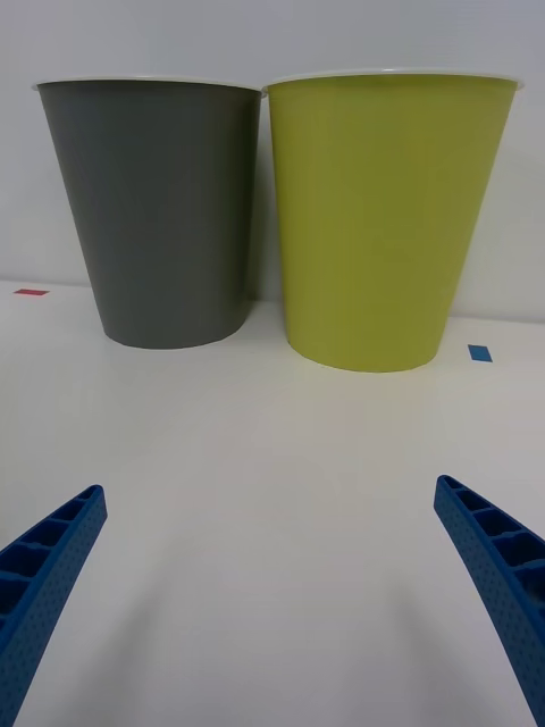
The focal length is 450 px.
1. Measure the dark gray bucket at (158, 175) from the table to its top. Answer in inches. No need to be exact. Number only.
9
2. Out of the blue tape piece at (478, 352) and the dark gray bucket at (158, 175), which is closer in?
dark gray bucket
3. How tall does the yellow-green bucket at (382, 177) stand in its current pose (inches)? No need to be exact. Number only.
9
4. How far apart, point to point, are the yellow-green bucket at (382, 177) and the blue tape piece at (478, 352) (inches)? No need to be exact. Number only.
9
